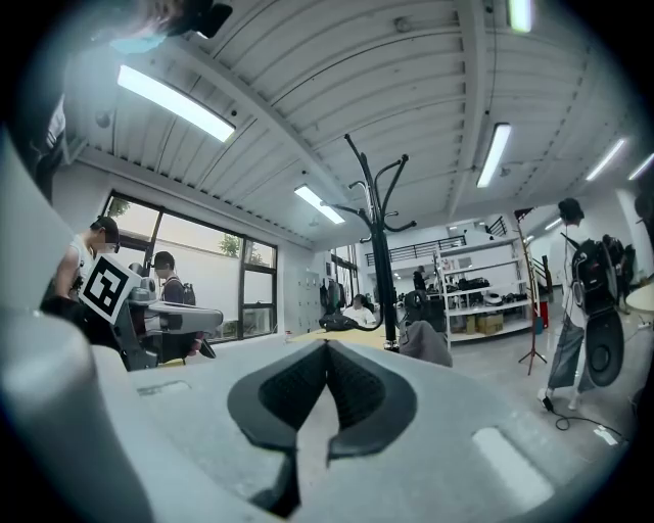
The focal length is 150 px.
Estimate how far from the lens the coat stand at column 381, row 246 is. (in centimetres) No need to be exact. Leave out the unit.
48

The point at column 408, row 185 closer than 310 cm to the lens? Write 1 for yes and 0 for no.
1

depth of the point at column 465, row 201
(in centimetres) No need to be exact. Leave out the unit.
254

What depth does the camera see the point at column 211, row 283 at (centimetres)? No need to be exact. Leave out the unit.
241

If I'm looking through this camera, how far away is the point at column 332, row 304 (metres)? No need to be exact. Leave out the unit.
4.51

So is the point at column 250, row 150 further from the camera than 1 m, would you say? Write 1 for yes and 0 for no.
1

